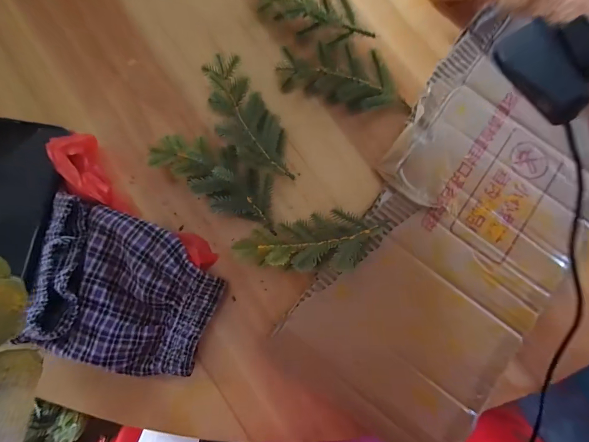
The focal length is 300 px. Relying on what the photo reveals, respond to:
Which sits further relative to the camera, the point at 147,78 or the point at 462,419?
the point at 147,78

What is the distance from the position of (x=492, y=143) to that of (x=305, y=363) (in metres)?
0.260

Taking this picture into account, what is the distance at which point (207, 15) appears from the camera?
0.986 ft

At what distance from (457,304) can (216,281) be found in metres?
0.203

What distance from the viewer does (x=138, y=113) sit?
284 mm

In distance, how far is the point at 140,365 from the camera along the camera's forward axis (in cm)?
23.7

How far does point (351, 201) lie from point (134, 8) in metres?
0.286

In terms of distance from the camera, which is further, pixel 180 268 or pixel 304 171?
pixel 304 171

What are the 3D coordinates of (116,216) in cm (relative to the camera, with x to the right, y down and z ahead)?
(-14.6, -0.4, 24.5)

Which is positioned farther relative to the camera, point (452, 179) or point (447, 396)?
point (452, 179)

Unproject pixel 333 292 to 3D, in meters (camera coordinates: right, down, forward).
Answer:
(0.033, 0.061, 0.257)

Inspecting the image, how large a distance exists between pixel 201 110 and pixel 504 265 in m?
0.309

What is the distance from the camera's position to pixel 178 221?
0.269 m

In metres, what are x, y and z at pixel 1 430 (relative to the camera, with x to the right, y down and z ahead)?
(-0.140, 0.100, 0.139)

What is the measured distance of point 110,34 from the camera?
298mm

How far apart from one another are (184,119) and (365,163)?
174mm

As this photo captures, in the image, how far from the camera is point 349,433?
0.245 m

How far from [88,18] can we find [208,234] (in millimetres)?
247

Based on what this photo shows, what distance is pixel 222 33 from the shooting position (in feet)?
0.979

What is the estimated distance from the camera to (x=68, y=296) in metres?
0.224

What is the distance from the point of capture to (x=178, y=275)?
0.239m
